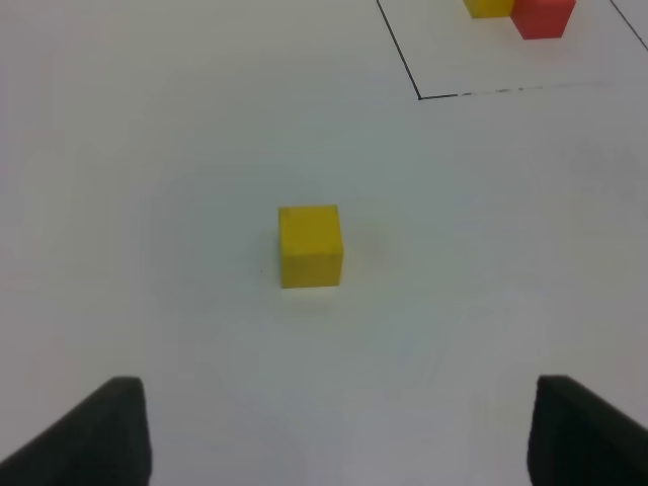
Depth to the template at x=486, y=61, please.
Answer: Close to 57.5 cm.
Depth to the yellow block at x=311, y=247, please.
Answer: Close to 38.2 cm.
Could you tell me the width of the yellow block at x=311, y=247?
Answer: Best guess: 3.9 cm.
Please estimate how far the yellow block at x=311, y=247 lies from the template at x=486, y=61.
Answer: Around 30.4 cm, point to point.
